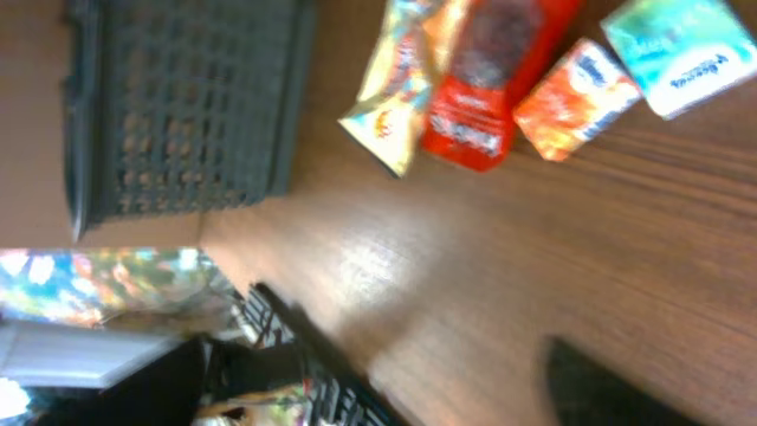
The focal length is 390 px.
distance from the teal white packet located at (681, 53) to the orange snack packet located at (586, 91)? Estimated: 6 cm.
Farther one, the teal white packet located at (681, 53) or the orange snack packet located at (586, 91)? Farther: the orange snack packet
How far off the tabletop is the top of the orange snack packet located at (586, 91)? Its top is 3 cm up.
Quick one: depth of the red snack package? It's roughly 31 cm from the lens.
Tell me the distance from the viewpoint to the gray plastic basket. Somewhere near 47 cm.
